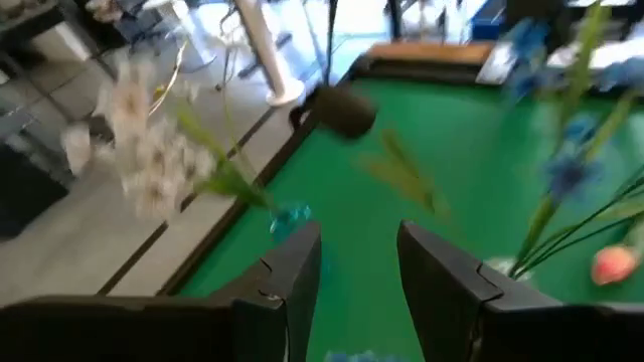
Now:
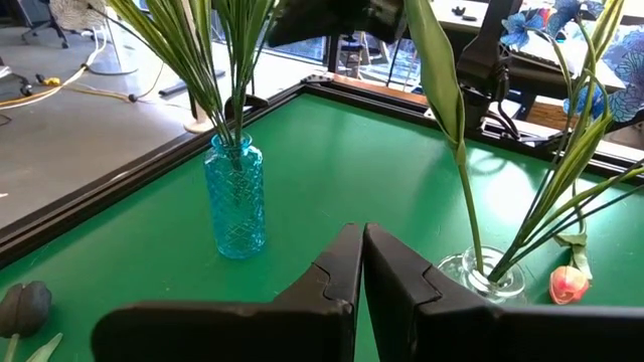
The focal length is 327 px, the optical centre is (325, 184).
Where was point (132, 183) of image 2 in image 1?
[236, 214]
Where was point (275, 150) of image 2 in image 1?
[337, 155]
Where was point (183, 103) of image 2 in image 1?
[261, 78]
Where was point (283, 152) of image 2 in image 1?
[344, 155]
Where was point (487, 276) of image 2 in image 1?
hidden
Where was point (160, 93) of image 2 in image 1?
[239, 75]
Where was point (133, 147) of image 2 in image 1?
[231, 134]
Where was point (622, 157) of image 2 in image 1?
out of view
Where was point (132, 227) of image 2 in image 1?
[244, 251]
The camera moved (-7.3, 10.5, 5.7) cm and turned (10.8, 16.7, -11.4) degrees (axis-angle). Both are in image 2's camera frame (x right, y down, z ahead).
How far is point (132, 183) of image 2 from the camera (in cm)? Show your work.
In image 1: (236, 214)
Lens distortion: small
Without the rotation = (236, 214) rotated by (-10.8, -16.7, 11.4) degrees = (104, 255)
Disparity in y = 255 - 183 = 72 px
Pixels from centre = 255 - 184 = 71 px
Depth = (focal length * move down - pixels from centre * move ahead) / disparity = (327 * 10.5 - 71 * 5.7) / 72 = (3433.5 - 404.7) / 72 = 3028.8 / 72 = 42.1 cm
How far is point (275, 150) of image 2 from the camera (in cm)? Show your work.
In image 1: (337, 155)
Lens distortion: small
Without the rotation = (337, 155) rotated by (-10.8, -16.7, 11.4) degrees = (240, 210)
Disparity in y = 210 - 150 = 60 px
Pixels from centre = 210 - 184 = 26 px
Depth = (focal length * move down - pixels from centre * move ahead) / disparity = (327 * 10.5 - 26 * 5.7) / 60 = (3433.5 - 148.2) / 60 = 3285.3 / 60 = 54.8 cm
